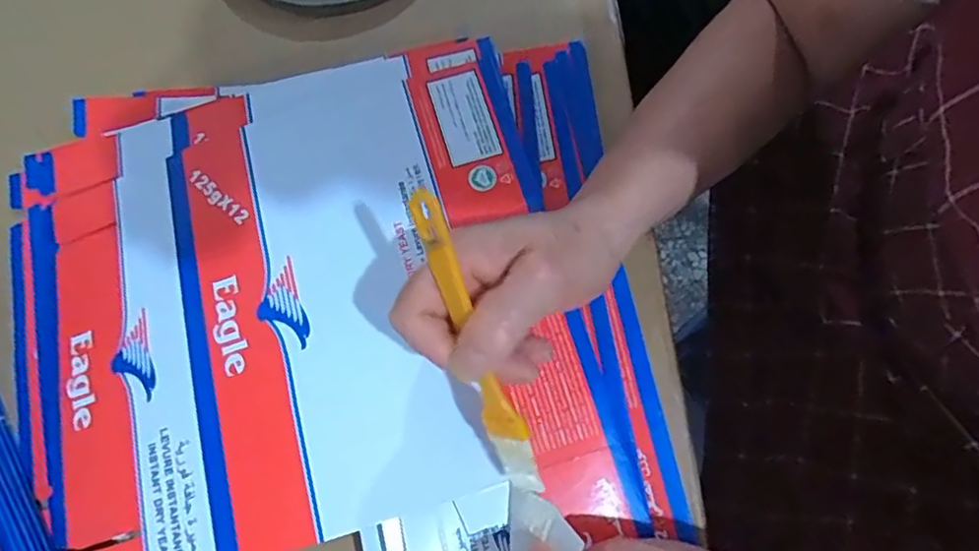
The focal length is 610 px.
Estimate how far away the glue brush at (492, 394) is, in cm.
25.2
